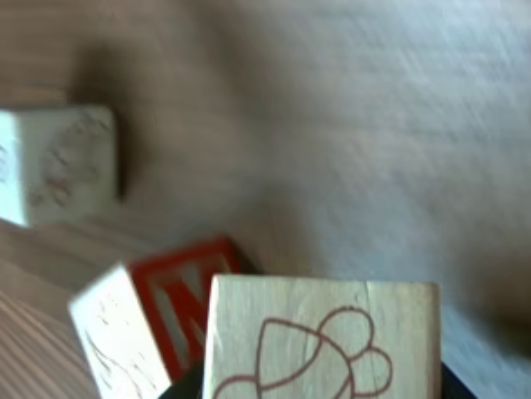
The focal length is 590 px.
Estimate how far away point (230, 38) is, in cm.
13.7
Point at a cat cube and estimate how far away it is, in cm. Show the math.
Pixel: (44, 152)
Opposite edges: (41, 109), (42, 223)
Apparent size = sqrt((42 - 41)^2 + (223 - 109)^2) = 114 px
Real size: about 3.0 cm
Depth = focal length * real size / apparent size = 590 * 3.0 / 114 = 15.5 cm
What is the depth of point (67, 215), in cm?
16.1
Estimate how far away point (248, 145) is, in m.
0.14
